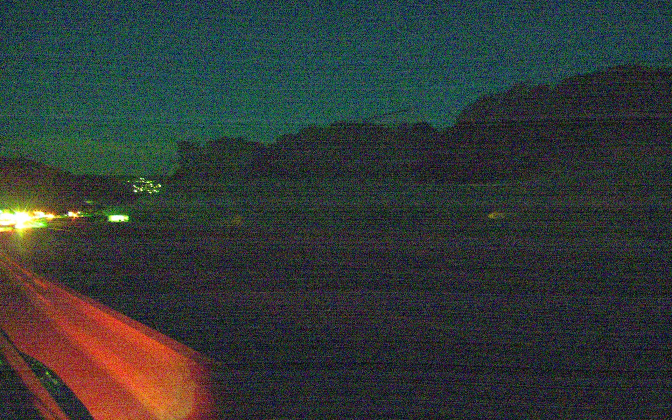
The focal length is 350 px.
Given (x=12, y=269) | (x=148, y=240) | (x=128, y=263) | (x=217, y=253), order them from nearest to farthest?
(x=12, y=269)
(x=128, y=263)
(x=217, y=253)
(x=148, y=240)

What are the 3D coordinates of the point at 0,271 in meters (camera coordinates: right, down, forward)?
(-8.66, 1.60, 9.15)

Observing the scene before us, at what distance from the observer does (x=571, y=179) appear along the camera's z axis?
62363 millimetres

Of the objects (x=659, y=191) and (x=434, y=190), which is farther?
(x=434, y=190)

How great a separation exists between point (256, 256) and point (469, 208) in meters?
58.7

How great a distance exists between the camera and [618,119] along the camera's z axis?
256ft

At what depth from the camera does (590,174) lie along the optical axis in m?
61.7

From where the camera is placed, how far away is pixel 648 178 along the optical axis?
183 feet

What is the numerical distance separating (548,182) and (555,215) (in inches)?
476

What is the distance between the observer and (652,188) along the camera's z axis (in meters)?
53.6

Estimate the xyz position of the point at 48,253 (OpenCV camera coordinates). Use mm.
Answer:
(-11464, 1752, 14176)

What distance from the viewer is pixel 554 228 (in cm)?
5238

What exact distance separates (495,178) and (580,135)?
18.4 meters

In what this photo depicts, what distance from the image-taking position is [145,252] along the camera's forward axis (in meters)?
14.3

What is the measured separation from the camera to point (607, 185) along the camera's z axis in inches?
2275

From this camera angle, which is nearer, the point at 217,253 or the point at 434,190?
the point at 217,253

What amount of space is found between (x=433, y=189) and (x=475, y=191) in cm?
872

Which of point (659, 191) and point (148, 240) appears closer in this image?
point (148, 240)

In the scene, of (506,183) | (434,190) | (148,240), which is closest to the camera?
(148,240)

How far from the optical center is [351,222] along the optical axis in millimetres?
77476

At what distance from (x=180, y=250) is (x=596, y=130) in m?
87.2

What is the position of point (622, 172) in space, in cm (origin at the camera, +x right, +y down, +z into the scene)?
(4920, -596, 5889)

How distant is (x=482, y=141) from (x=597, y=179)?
2303 centimetres
